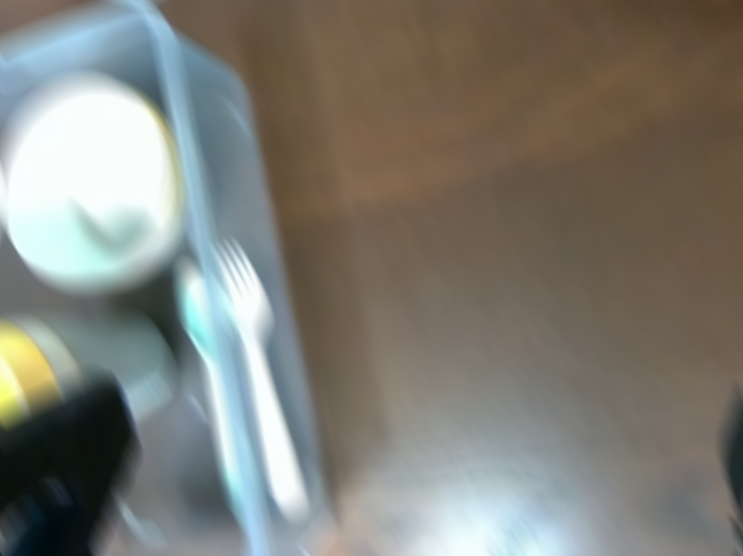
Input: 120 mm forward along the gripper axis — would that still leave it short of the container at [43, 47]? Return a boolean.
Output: True
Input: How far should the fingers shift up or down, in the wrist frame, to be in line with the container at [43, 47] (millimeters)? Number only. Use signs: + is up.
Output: 11
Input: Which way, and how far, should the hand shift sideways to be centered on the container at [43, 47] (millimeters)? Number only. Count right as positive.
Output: -206
